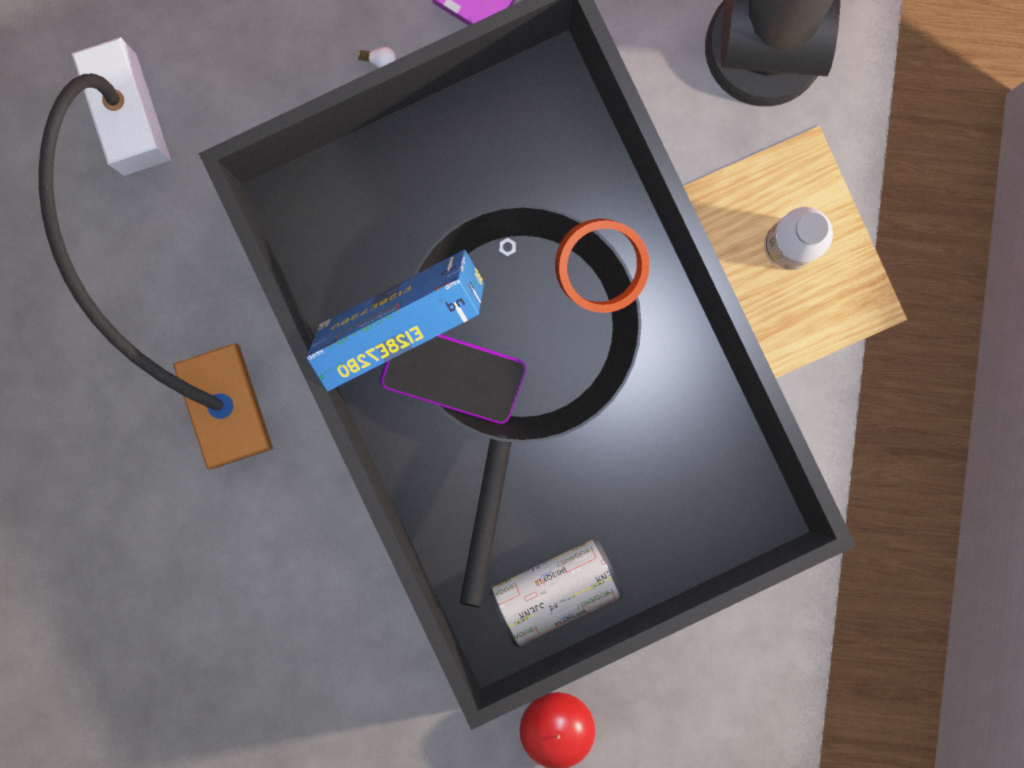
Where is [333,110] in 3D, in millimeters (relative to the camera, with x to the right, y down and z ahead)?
(-171, -262, 1858)

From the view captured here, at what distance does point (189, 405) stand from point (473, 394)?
11.29 inches

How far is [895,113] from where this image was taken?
9.180 ft

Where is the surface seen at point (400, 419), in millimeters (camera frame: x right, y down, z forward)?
(-114, 36, 1994)

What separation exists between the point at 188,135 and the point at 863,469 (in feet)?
3.942

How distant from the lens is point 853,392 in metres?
1.998

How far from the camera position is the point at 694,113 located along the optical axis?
200.7 centimetres

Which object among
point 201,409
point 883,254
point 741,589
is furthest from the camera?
point 883,254

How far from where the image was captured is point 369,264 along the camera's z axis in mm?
1999

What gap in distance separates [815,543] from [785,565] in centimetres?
5.9

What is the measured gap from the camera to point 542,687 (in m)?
1.818

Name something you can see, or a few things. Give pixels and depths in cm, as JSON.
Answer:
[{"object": "box", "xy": [396, 320], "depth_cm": 179.8}, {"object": "bottle", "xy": [798, 238], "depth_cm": 185.6}]

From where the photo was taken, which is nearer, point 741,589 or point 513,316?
point 741,589

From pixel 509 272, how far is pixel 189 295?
330 mm

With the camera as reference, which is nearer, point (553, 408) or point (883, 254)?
point (553, 408)

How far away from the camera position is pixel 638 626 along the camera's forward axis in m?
1.878

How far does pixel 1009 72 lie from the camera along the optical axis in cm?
280.0

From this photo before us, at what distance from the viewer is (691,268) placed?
1.937m
